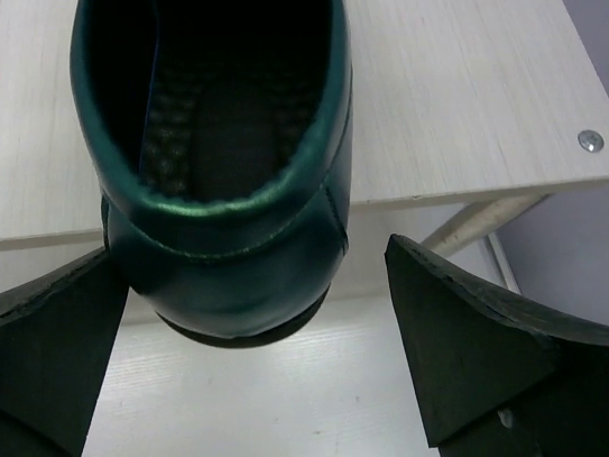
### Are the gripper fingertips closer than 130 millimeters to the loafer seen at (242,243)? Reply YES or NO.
YES

